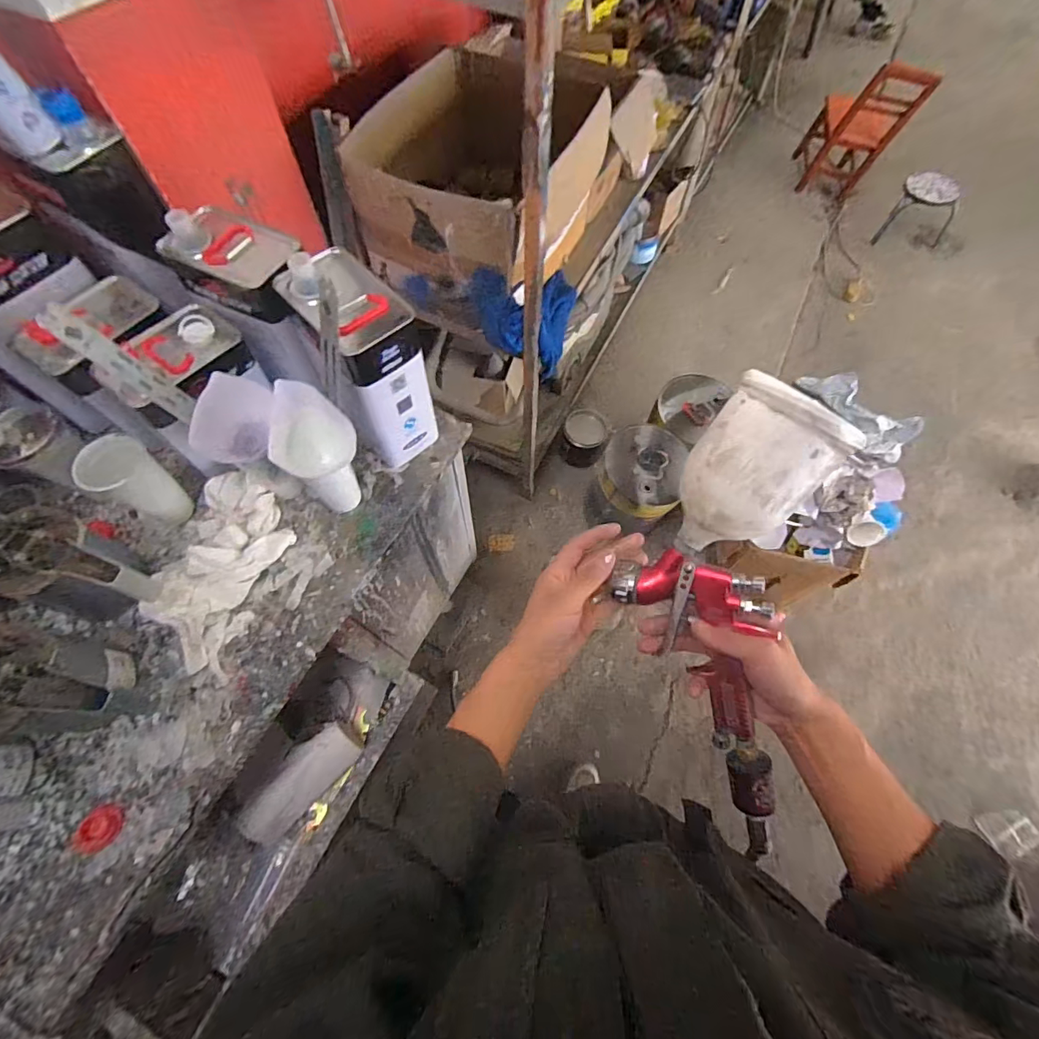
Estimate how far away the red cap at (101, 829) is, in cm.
56.4
